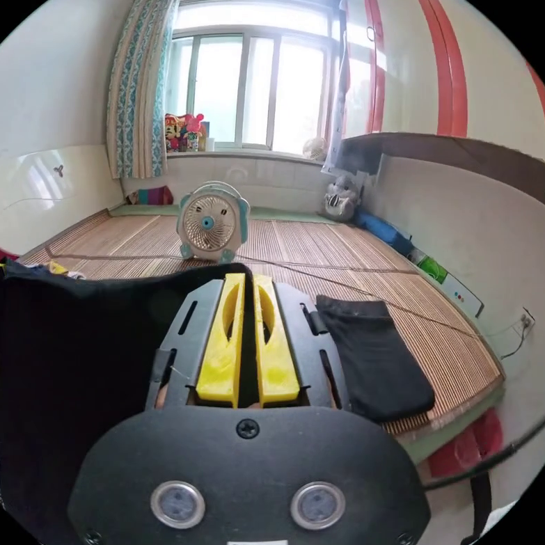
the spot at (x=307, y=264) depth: 1092 millimeters.
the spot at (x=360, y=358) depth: 515 millimeters.
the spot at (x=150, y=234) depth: 1257 millimeters.
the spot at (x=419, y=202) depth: 1438 millimeters.
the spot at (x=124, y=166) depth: 1632 millimeters.
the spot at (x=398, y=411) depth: 367 millimeters.
